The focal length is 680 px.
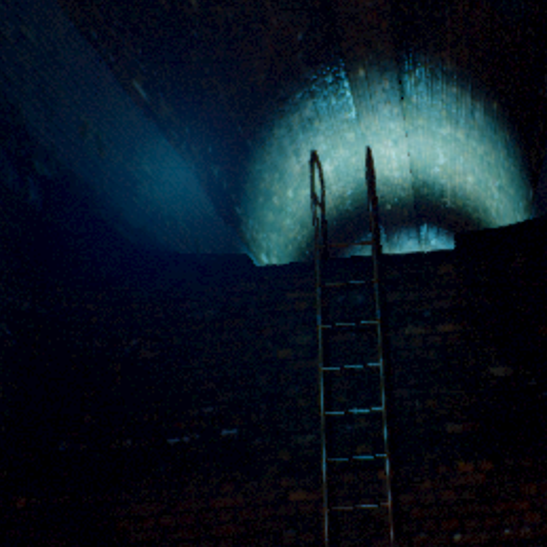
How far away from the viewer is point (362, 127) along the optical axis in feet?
40.1

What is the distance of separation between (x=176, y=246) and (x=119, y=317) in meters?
2.79

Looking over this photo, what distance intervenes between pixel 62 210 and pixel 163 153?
104 inches

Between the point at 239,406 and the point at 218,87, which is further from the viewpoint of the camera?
the point at 218,87

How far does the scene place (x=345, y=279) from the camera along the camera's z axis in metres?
5.28

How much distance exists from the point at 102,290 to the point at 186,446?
1.40m

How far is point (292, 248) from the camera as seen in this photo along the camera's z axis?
14.0 m

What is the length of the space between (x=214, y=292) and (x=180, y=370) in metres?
0.65

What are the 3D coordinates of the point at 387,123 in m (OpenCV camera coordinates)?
(2.11, -2.69, 12.05)

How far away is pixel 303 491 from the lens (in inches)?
190

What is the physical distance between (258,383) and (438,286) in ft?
5.05

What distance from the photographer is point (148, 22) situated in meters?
7.77

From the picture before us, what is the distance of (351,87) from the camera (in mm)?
11106

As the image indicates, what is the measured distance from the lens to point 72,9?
6.43 m

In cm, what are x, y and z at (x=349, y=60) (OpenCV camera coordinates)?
(124, -328, 1045)

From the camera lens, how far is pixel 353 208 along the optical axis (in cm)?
1518

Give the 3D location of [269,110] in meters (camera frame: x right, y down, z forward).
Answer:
(0.04, -2.52, 10.84)

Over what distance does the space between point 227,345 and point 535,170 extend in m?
5.88

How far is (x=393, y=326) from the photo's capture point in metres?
5.06
